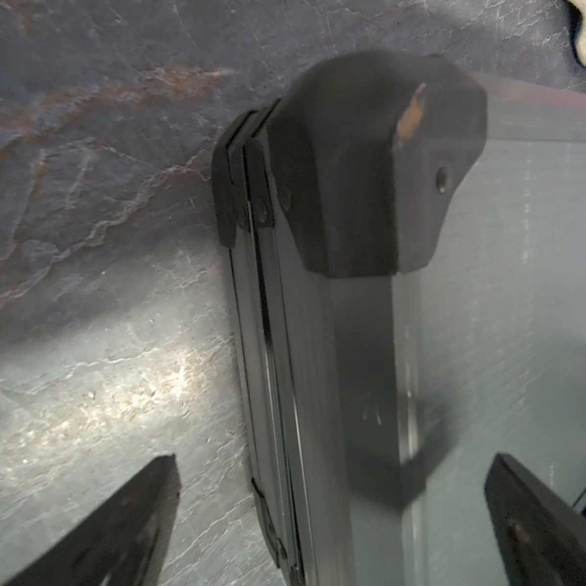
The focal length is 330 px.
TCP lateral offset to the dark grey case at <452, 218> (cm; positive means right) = 3.3
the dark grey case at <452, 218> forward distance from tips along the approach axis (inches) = 0.9
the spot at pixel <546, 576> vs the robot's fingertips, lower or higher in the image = lower
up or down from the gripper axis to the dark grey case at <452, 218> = up
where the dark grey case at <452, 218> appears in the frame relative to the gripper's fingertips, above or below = above
